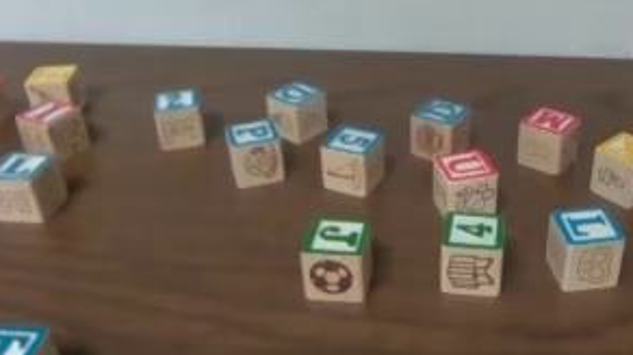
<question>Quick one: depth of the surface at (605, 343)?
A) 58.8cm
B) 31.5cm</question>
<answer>B)</answer>
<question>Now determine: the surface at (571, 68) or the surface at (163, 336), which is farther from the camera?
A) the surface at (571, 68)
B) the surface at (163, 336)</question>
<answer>A)</answer>
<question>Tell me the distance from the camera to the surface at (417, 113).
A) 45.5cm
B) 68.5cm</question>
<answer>A)</answer>
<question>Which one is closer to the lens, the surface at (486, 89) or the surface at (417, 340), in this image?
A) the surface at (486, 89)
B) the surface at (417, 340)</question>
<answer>B)</answer>
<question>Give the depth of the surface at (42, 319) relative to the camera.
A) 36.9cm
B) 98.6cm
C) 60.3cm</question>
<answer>A)</answer>
